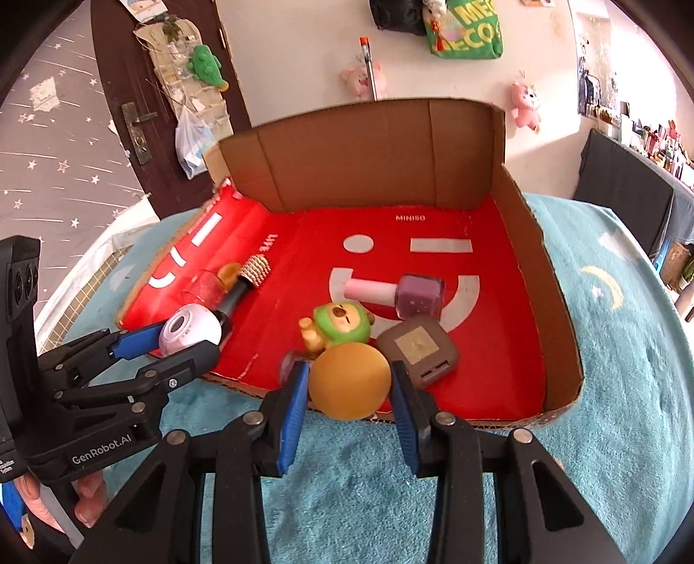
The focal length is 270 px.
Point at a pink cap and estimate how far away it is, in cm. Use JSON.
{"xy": [371, 291], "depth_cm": 20.2}
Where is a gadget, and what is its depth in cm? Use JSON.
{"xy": [188, 326], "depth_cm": 14.5}
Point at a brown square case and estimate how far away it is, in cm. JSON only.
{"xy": [418, 349], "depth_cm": 16.7}
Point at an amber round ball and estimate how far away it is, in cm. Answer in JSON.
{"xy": [349, 382], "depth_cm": 10.8}
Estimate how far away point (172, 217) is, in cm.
52.0
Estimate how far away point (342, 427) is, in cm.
16.2
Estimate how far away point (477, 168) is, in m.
0.249
